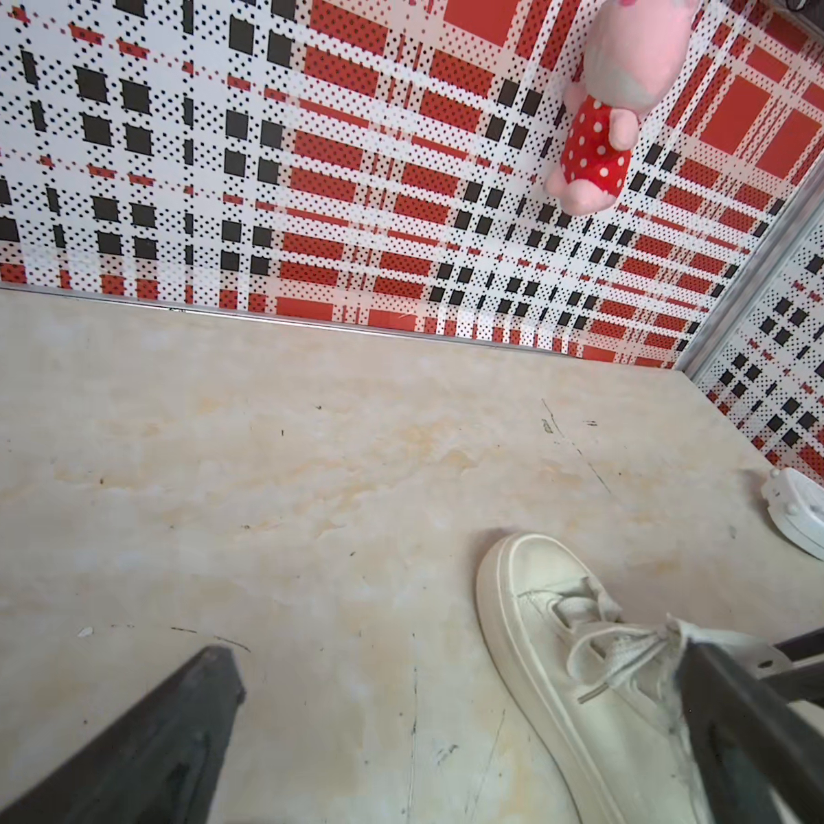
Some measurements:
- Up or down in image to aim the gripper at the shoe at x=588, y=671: down
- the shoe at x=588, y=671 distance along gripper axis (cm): 11.5
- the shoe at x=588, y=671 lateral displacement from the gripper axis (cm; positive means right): +7.9
